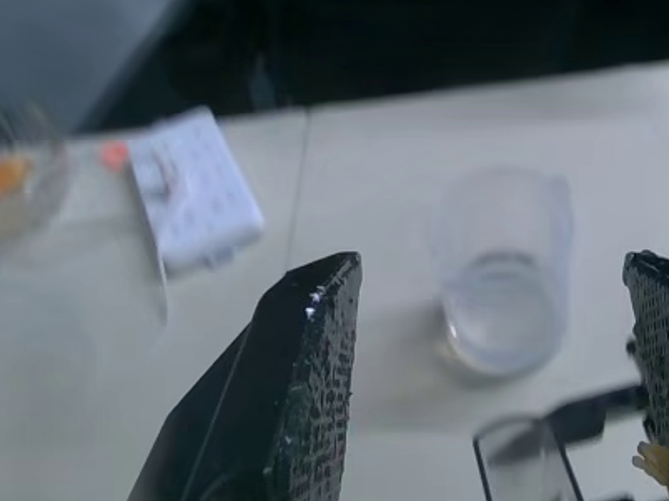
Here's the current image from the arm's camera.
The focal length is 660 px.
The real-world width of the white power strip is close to 8.7 cm.
